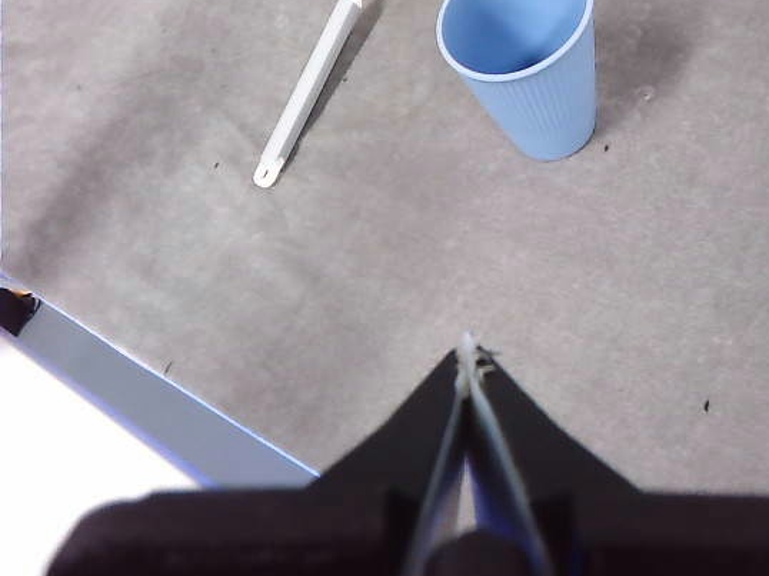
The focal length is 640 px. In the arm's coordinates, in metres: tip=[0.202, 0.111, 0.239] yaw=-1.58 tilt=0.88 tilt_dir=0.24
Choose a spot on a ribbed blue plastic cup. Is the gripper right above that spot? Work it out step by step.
Ribbed blue plastic cup: pixel (516, 20)
Going straight down, the gripper lands at: (591, 493)
Gap right in the image ~ -0.016 m
Gap up in the image ~ 0.254 m
Image right, in the arm's axes = (cos(yaw), sin(yaw)) = (cos(-1.58), sin(-1.58)) = (-0.009, -1.000)
Image up, in the arm's axes = (-sin(yaw), cos(yaw)) = (1.000, -0.009)
Move = gap right * image right + gap up * image up = -0.016 * (-0.009, -1.000) + 0.254 * (1.000, -0.009) = (0.254, 0.014) m
New position = tip + move = (0.202, 0.111) + (0.254, 0.014) = (0.456, 0.125) m
Distance to move = sqrt(0.254**2 + 0.014**2) = 0.254 m
Lined up (within 0.02 m)? 0.254 >= 0.02, so no
